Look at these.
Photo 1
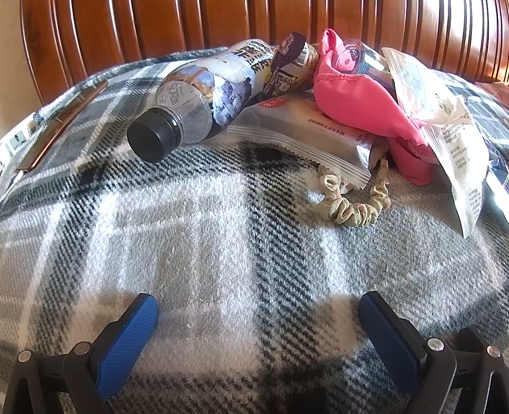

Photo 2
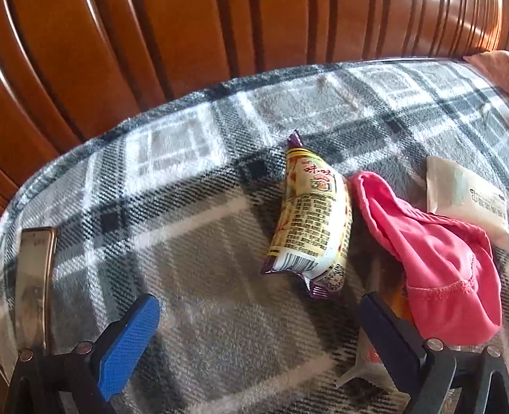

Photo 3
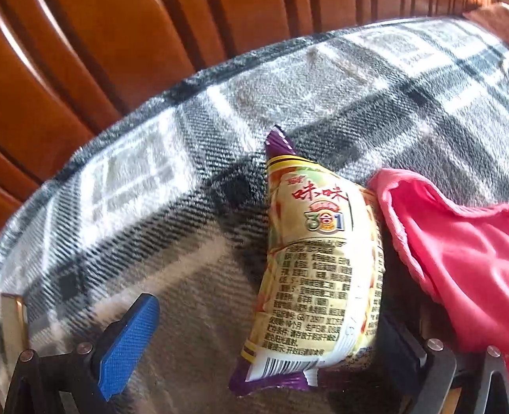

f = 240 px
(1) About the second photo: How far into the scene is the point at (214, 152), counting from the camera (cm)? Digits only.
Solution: 22.2
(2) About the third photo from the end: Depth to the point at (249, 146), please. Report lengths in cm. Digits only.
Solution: 17.1
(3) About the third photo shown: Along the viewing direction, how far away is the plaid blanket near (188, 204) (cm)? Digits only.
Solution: 14.7
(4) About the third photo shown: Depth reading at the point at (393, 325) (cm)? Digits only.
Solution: 7.3
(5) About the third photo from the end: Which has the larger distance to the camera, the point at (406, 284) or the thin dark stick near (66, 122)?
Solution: thin dark stick near (66, 122)
